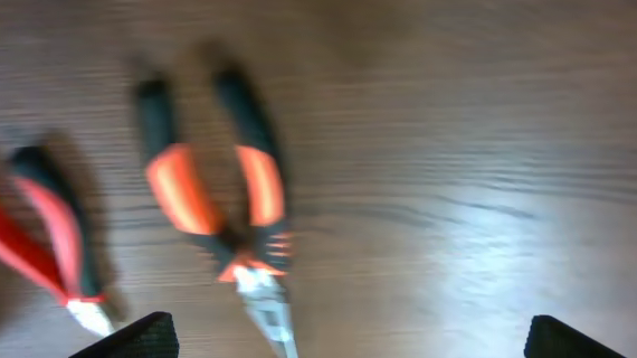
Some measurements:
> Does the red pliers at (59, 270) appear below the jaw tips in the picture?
No.
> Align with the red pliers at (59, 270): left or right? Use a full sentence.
Relative to my fingers, the red pliers at (59, 270) is on my left.
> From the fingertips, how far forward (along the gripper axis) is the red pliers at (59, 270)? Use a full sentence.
The remaining forward travel before the fingers are even with the red pliers at (59, 270) is 7.7cm.
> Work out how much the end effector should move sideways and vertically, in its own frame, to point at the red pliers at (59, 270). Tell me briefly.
The gripper should go 14.7cm left and 3.6cm down.
